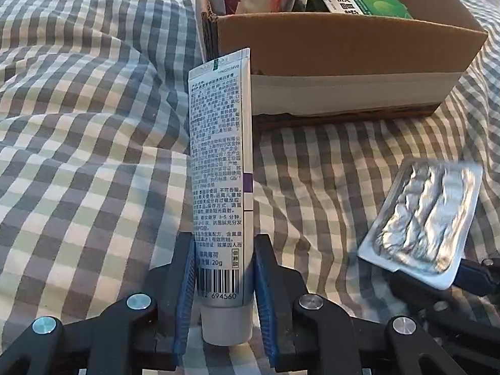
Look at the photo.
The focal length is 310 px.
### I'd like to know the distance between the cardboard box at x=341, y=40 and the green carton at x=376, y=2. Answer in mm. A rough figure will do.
I get 92 millimetres.

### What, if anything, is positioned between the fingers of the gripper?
A white tube with printed text and a barcode is positioned between the gripper's fingers.

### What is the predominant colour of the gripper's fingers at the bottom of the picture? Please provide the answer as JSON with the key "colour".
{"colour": "black"}

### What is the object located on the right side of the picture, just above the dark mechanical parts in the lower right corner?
A silver foil blister pack

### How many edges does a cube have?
Twelve edges

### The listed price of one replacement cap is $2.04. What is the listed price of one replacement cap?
$2.04

